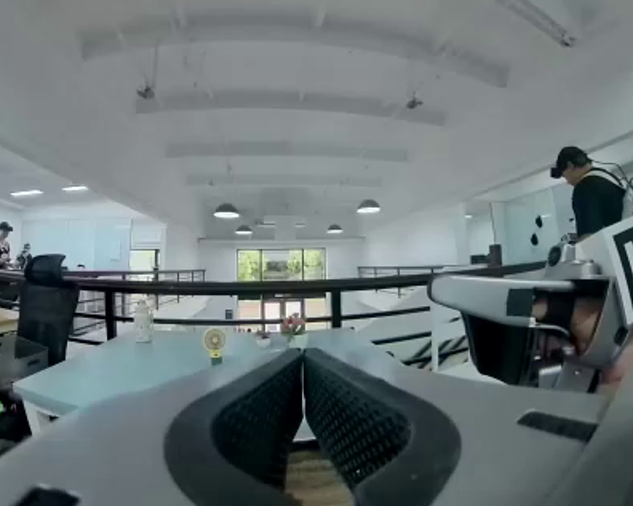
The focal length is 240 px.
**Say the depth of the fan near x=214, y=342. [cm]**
70 cm

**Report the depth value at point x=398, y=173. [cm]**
590 cm

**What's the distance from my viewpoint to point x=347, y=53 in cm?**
237 cm

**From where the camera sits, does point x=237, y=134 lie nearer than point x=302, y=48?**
no

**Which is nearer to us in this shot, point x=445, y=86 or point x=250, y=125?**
point x=445, y=86

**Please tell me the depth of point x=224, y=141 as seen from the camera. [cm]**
423 cm

